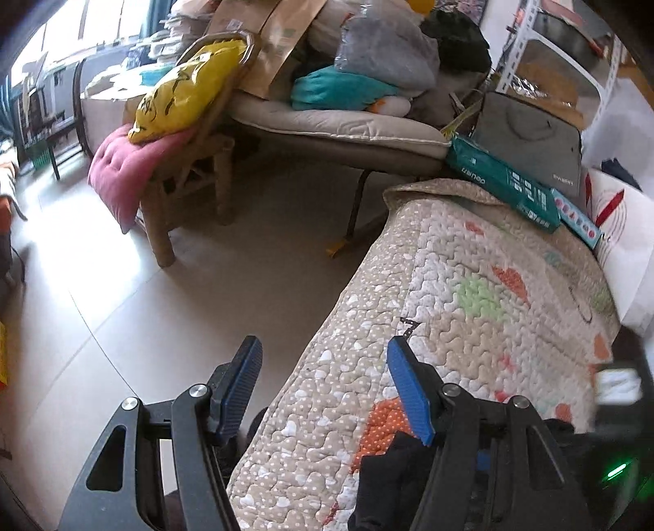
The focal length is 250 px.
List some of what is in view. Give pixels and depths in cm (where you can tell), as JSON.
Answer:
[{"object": "quilt", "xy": [469, 294], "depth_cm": 30.8}, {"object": "chair", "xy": [191, 175]}, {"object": "pale floor", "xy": [204, 286], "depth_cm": 62.5}, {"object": "black pants", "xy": [392, 469]}, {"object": "pink cushion", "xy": [126, 163], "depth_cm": 38.9}]

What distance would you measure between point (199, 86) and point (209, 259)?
47.8cm

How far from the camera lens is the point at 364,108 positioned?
1.606 feet

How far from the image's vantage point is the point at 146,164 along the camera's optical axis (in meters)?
0.392

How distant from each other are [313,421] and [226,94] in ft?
2.183

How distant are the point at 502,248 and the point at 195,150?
0.720 metres

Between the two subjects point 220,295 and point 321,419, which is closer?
point 321,419

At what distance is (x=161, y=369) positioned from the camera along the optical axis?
461 mm

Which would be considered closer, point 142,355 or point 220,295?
point 142,355

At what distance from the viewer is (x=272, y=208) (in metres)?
0.879

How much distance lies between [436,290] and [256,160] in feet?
3.498

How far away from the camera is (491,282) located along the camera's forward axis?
13.10 inches

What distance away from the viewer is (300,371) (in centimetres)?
25.9

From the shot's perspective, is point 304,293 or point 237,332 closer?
point 237,332

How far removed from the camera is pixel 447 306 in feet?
0.947

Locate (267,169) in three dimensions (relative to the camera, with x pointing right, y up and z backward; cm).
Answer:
(-26.0, 47.4, -104.6)

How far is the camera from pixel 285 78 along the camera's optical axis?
493mm

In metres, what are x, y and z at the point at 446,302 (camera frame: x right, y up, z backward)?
(0.154, -0.035, -0.294)
